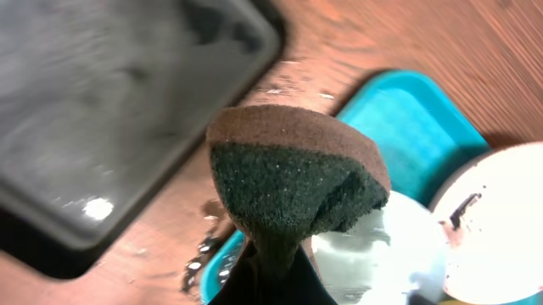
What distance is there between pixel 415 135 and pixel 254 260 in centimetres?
24.7

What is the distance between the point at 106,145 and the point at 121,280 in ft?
0.441

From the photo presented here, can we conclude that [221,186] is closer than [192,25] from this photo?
Yes

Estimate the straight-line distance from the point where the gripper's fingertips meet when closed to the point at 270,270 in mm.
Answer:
17

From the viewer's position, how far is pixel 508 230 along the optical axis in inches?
11.67

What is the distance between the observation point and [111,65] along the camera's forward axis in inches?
8.45

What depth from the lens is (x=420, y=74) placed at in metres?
0.241

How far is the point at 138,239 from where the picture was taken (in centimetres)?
25.7

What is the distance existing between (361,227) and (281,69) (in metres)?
0.165

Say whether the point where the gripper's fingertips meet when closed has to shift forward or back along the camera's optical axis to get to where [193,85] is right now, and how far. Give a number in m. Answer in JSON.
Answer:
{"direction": "forward", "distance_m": 0.132}

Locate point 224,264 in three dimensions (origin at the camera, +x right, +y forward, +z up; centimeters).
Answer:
(-4.7, 26.9, -10.9)

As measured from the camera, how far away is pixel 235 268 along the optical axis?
0.069 m

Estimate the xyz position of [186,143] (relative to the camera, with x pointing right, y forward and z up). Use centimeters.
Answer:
(-7.4, 23.6, 0.8)

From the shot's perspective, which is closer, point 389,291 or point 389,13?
point 389,13

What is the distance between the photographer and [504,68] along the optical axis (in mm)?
271

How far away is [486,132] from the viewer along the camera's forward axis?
0.933ft

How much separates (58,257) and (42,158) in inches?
3.31

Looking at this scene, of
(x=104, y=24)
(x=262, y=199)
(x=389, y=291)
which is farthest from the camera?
(x=389, y=291)

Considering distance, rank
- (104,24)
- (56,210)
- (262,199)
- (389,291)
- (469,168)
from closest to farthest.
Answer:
(262,199) < (104,24) < (56,210) < (469,168) < (389,291)

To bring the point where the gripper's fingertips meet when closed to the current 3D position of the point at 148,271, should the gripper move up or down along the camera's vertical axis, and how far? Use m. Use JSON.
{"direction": "down", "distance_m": 0.081}

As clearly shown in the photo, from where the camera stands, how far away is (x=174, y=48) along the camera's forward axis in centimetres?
21.8

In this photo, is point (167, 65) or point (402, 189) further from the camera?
point (402, 189)

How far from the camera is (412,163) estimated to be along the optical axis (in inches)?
10.85

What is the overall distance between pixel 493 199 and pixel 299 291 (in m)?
0.315

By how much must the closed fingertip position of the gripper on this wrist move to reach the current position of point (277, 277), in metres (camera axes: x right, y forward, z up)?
(0.003, -0.018, -0.001)

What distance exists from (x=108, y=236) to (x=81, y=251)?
0.028 metres

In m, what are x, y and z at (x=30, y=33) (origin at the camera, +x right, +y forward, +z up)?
(-0.178, 0.201, 0.088)
